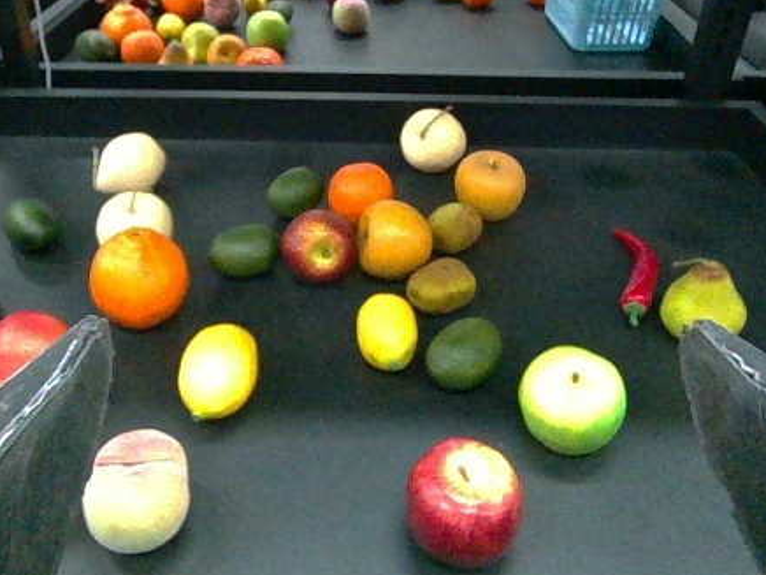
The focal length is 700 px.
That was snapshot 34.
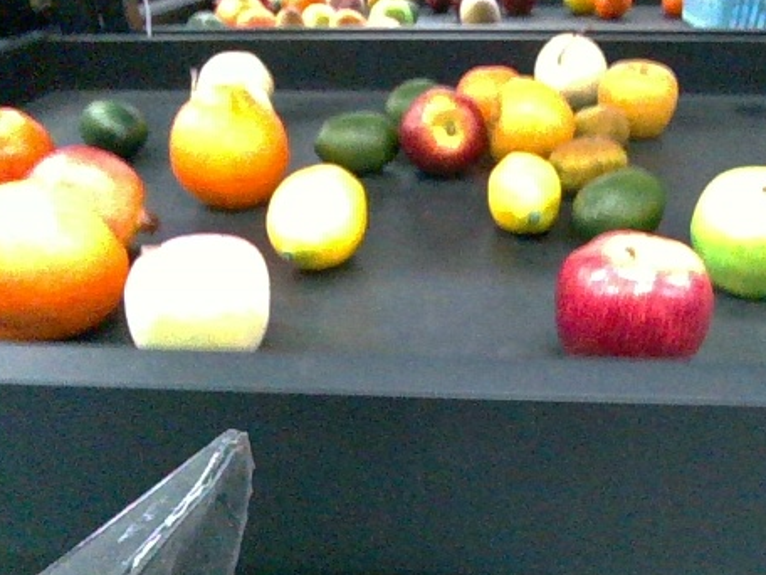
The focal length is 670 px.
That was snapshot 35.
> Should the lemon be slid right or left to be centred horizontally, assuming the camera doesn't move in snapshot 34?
right
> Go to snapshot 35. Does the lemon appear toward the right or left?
right
